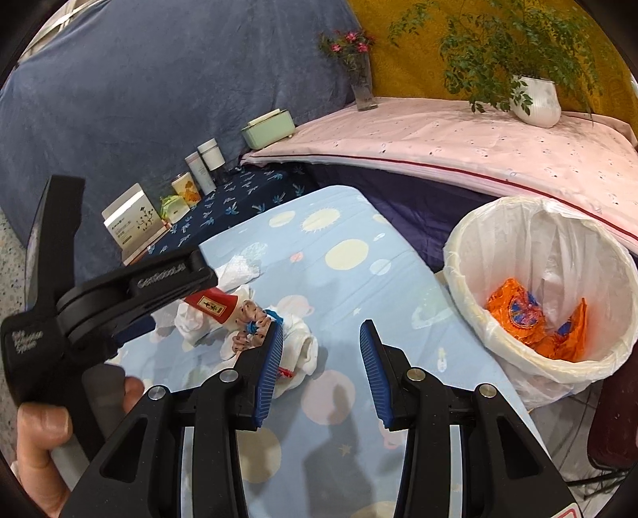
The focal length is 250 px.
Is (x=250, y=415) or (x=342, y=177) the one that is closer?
(x=250, y=415)

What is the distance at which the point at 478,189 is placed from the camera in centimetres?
30.6

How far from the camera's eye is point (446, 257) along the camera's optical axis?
0.742ft

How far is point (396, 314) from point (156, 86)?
109.2cm

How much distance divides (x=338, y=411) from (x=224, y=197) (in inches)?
31.67

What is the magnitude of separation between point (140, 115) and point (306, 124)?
0.74 m

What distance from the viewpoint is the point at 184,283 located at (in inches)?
4.91

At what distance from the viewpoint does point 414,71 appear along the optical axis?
0.77 metres

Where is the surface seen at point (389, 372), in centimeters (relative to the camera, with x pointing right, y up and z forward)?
(2.5, -3.7, 8.0)

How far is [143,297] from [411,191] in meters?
0.64

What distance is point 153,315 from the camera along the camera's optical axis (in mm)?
284

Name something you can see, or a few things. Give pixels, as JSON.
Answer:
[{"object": "potted plant", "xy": [534, 100]}, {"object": "white-lined trash bin", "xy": [538, 295]}]

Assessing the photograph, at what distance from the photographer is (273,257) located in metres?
0.35

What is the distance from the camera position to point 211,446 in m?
0.05

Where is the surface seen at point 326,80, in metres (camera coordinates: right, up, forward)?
(0.029, 0.915, 0.954)

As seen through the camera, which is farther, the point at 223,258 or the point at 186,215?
the point at 186,215

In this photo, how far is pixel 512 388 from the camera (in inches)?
5.02

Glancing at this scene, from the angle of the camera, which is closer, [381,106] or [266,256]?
[266,256]
